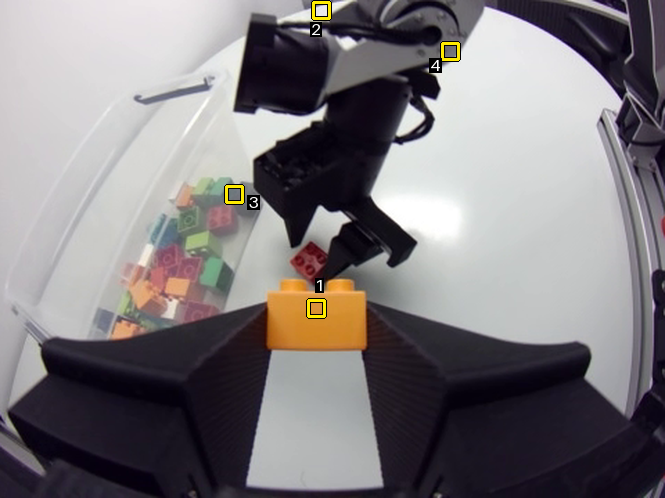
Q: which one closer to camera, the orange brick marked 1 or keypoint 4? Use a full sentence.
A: The orange brick marked 1 and keypoint 4 differ in depth, and the closer of them is the orange brick marked 1.
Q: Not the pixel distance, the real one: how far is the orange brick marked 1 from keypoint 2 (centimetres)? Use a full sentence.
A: The Euclidean distance from the orange brick marked 1 to keypoint 2 measures 91.1 centimetres.
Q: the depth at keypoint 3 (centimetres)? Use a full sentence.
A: Keypoint 3 appears at a camera distance of 31.5 centimetres.
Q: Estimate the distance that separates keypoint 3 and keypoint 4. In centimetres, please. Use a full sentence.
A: From keypoint 3 to keypoint 4 it is 24.7 centimetres.
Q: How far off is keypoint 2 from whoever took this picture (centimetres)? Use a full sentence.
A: The estimated depth of keypoint 2 from the camera is 69.5 centimetres.
